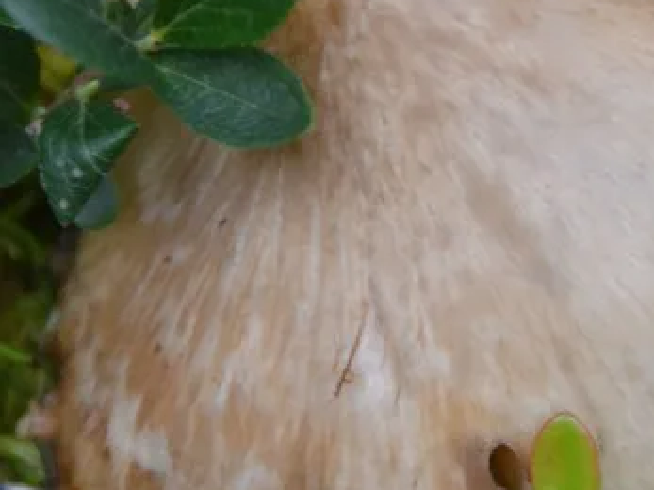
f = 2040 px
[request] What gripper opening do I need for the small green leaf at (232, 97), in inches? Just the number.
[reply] 0.3
